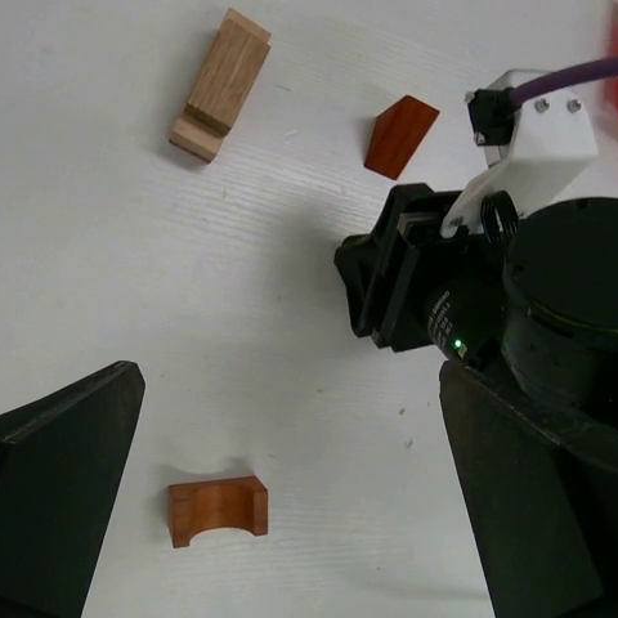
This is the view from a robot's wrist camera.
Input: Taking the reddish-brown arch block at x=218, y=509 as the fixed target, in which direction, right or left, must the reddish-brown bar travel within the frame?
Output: left
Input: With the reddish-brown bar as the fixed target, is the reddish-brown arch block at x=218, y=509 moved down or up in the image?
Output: up
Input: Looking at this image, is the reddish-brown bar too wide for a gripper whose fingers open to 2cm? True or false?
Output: true
